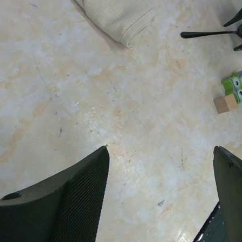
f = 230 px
Query: If you measured straight from the black spoon seen at (215, 33) to the surface at (24, 82) with a ruler, what would you get in centimetres? Just the number.
Result: 32.9
Query: In the actual world, the surface at (212, 114) is how far from the surface at (197, 134) in centimetres? Just the number.
Result: 5.0
Query: Give me the depth of the black spoon seen at (215, 33). Report lengths in centimetres. Just the number.
Result: 40.5
Query: Estimate depth: the surface at (197, 134). Report lengths in centimetres. Just the number.
Result: 35.2
Query: closest to cam between the surface at (17, 153) and the surface at (148, 106)?
Result: surface at (17, 153)
